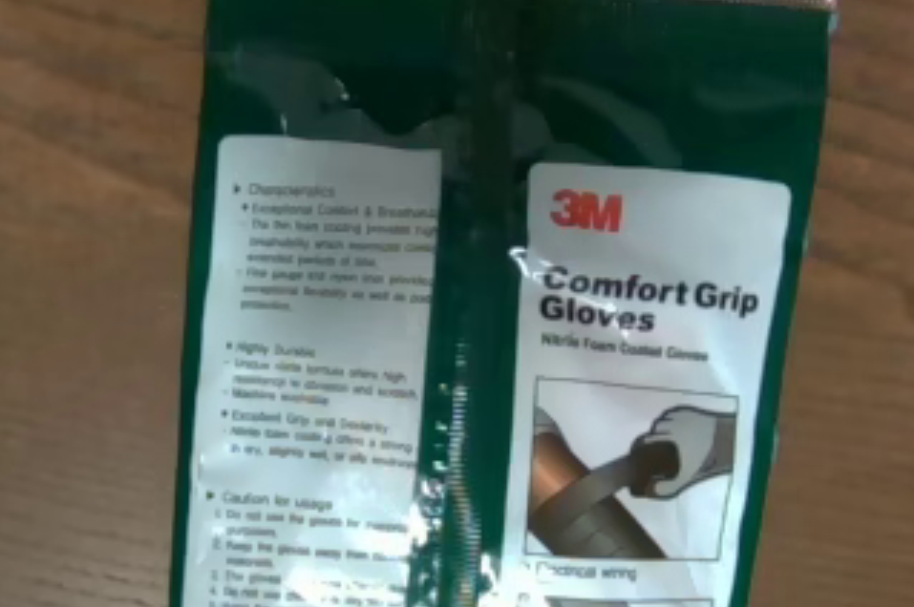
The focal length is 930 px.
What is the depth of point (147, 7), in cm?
21.2
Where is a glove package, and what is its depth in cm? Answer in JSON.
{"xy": [514, 138], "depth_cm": 20.1}
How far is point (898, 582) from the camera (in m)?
0.223
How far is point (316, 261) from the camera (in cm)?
20.3
